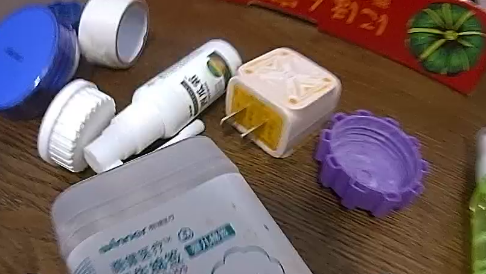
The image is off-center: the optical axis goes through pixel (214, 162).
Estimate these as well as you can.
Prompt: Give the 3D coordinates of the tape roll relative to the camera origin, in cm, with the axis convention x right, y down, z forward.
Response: (-5.1, -7.4, 18.8)

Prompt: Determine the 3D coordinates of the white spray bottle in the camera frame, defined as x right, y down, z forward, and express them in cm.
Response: (-1.6, -3.0, 16.5)

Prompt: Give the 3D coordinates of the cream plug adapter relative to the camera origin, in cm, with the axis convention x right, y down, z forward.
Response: (3.3, -2.8, 15.7)

